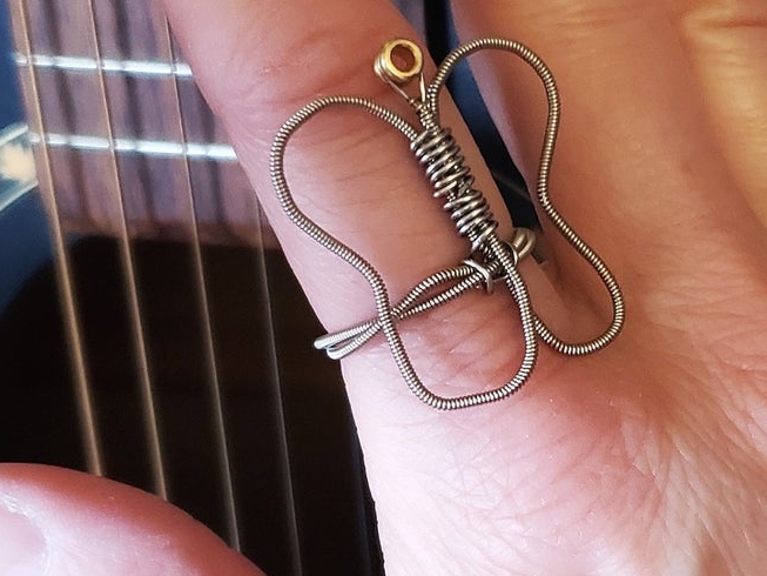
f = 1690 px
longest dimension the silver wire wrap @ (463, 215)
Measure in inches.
close to 1.5 inches

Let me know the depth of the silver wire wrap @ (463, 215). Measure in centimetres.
Its depth is about 17.4 centimetres.

